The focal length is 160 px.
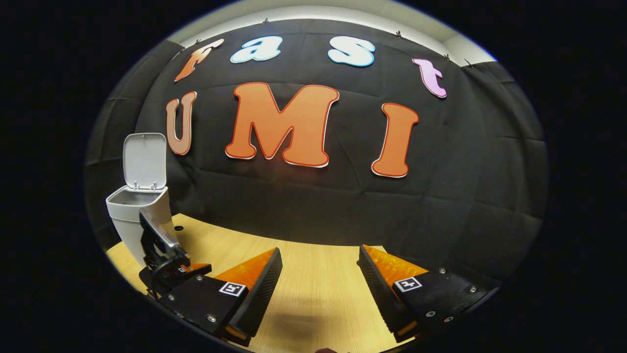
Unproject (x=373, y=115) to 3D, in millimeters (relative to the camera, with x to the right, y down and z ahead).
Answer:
(202, -243, 450)

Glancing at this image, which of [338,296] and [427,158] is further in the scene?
[427,158]

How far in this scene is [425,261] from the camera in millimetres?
558

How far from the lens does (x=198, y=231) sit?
0.52 meters

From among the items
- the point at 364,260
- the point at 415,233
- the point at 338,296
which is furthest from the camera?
the point at 415,233

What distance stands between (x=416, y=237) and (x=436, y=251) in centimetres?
20.0

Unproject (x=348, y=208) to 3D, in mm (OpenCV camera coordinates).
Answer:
(124, 108, 532)

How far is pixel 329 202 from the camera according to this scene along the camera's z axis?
0.53m

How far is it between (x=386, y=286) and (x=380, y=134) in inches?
19.67

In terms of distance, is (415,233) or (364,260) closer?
(364,260)

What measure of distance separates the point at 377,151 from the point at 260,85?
47.8 cm

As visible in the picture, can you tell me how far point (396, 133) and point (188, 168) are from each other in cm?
81.0

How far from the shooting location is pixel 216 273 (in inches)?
12.90

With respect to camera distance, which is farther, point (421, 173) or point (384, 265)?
point (421, 173)

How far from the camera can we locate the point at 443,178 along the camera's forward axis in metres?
0.49

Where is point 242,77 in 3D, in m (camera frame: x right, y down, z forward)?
(-0.266, -0.443, 0.426)

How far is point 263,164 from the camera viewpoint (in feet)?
1.61

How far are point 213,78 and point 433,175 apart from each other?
1012 mm

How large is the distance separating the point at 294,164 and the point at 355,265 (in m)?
0.45

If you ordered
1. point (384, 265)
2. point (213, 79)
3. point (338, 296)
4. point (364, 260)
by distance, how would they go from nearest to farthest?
1. point (384, 265)
2. point (364, 260)
3. point (338, 296)
4. point (213, 79)

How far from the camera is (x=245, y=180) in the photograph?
0.51m

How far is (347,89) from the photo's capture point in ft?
1.42

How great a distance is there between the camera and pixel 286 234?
1.911 feet
